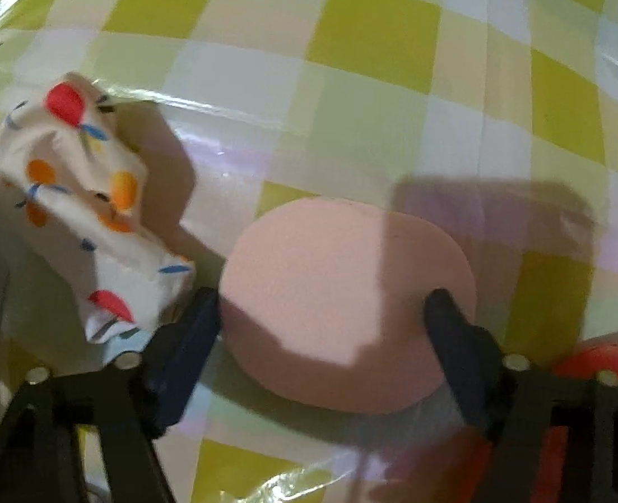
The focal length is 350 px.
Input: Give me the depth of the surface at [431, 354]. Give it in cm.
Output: ~11.9 cm
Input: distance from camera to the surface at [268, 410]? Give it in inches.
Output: ~5.3 in
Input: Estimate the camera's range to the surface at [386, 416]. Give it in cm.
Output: ~13.6 cm
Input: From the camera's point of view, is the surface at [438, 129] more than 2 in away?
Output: yes
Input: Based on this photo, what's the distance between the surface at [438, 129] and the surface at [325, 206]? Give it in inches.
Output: ~2.3 in
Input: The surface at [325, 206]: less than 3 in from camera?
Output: no
